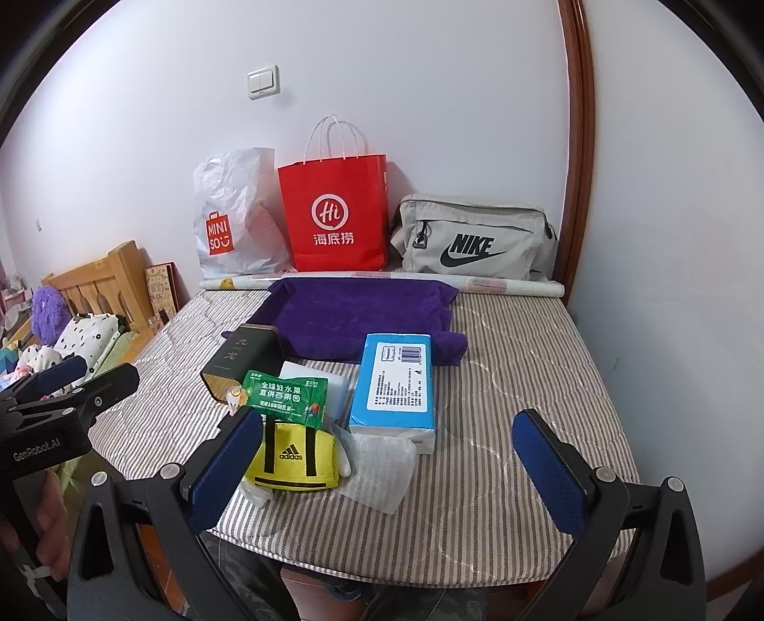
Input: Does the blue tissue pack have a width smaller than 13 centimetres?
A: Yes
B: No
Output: A
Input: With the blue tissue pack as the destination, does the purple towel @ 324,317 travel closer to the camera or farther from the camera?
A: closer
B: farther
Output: A
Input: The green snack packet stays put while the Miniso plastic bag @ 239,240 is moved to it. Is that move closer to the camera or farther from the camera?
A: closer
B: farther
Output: A
